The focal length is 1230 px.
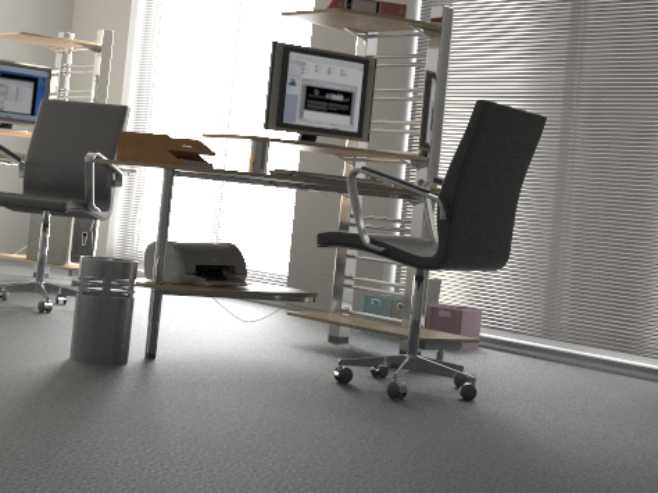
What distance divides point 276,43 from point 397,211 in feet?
6.07

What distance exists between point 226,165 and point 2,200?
2.32 metres

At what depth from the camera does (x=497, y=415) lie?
4105 millimetres

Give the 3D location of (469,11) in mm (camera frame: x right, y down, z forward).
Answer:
(752, -1251, 6486)

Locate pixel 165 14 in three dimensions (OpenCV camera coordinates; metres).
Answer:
(-1.17, -1.67, 8.79)

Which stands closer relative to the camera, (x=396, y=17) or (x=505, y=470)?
(x=505, y=470)

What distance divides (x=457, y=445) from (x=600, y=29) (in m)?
3.00

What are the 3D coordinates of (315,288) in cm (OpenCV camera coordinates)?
(-8, 24, 718)

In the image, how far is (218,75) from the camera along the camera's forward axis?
27.2 feet

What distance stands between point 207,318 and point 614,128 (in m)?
2.25

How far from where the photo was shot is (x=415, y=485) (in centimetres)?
296

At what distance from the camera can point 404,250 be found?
430 cm

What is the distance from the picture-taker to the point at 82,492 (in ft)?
8.55

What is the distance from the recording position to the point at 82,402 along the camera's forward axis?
3.65 m

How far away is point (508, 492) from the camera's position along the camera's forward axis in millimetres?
2979

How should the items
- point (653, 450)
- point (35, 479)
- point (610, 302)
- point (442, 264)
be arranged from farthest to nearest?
point (610, 302)
point (442, 264)
point (653, 450)
point (35, 479)

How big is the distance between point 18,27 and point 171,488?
23.0ft

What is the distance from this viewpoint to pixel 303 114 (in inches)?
208

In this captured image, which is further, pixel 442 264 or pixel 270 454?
pixel 442 264

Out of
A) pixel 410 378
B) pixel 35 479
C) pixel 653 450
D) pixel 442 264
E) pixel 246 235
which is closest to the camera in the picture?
pixel 35 479

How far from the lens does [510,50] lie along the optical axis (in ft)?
20.6

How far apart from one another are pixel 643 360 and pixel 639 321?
194mm

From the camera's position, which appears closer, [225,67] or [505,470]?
[505,470]
